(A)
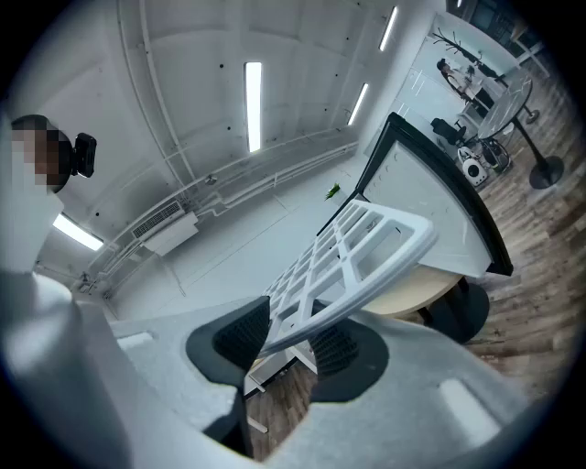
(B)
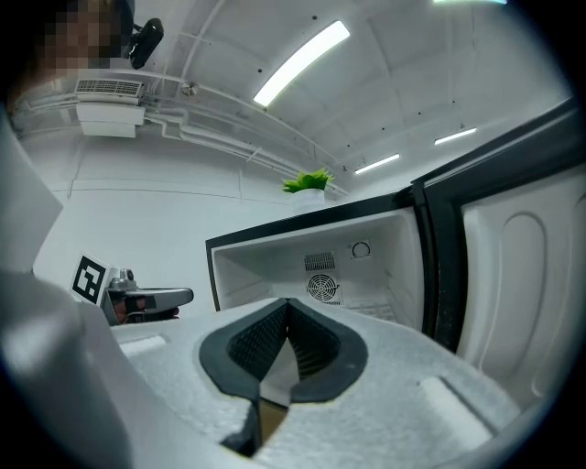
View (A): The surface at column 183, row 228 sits 2.1 m from the camera.
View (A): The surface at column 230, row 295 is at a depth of 2.2 m.
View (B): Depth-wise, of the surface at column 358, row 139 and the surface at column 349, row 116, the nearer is the surface at column 349, row 116.
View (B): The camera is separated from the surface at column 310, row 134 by 3.0 m.
